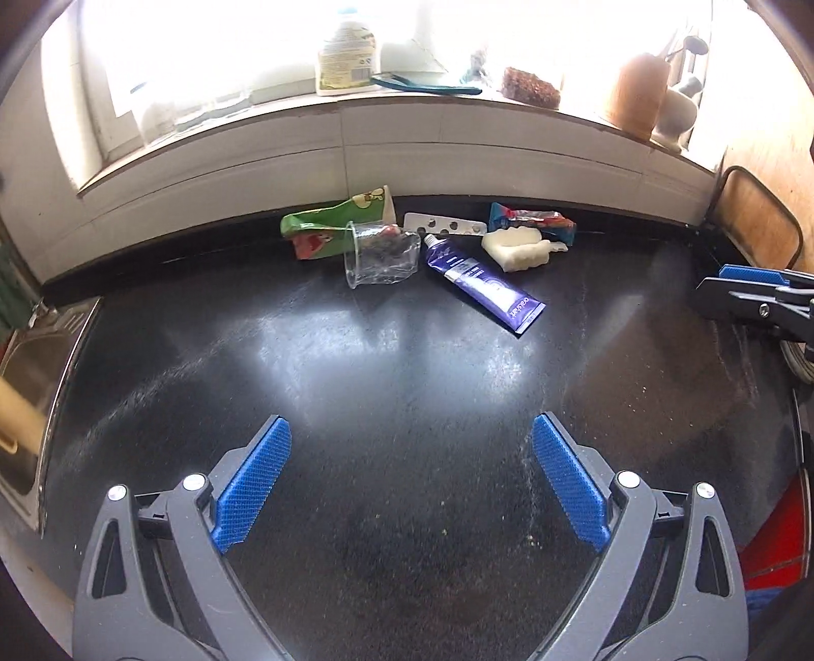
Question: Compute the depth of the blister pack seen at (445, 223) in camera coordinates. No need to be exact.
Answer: 38 cm

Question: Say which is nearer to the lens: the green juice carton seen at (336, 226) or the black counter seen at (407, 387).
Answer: The black counter

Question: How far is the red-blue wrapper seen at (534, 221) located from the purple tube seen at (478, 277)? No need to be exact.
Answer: 12 cm

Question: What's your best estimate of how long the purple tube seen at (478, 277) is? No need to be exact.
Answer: 14 cm

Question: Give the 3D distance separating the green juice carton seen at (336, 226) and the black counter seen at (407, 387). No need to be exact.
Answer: 20 cm

